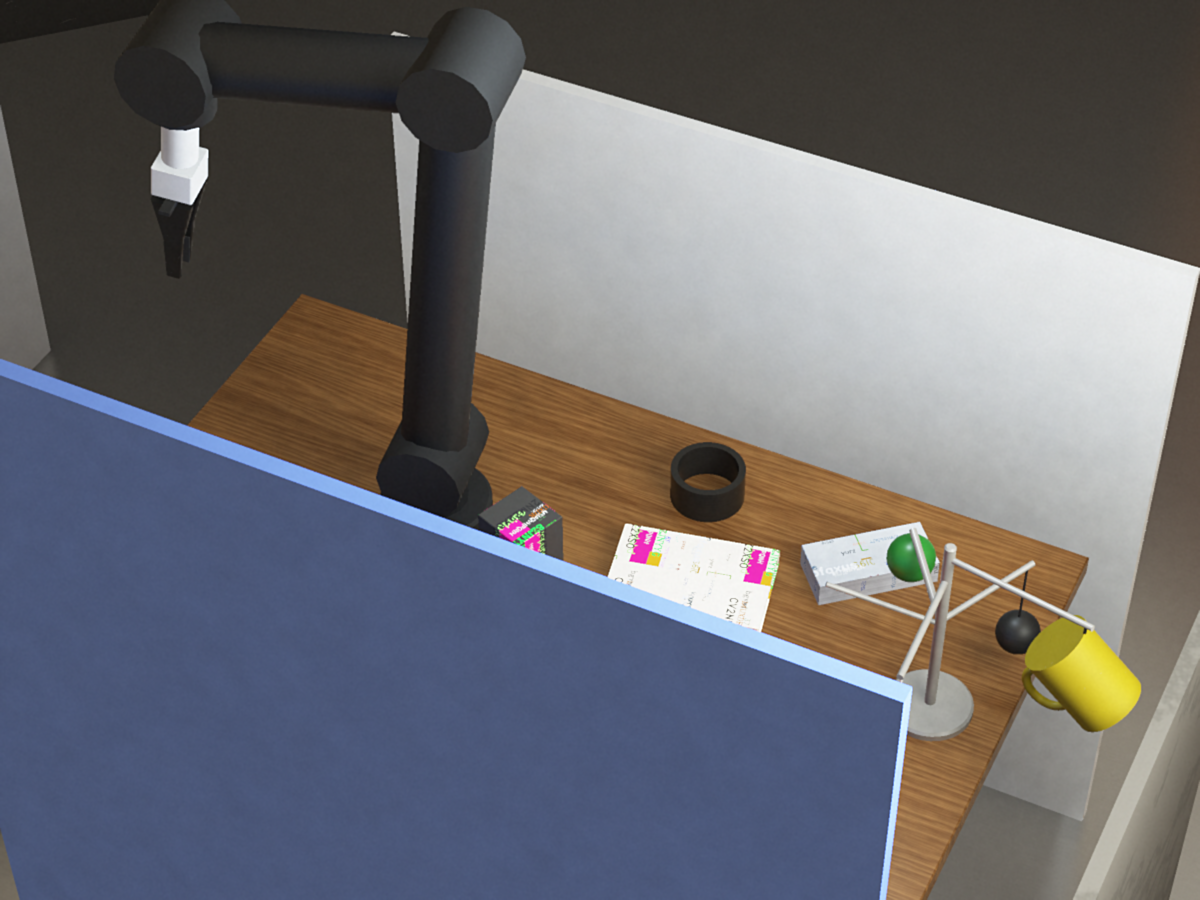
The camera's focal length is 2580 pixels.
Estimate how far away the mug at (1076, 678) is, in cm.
269.0
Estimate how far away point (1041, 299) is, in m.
3.285
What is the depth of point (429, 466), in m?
3.051
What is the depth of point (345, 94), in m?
2.714
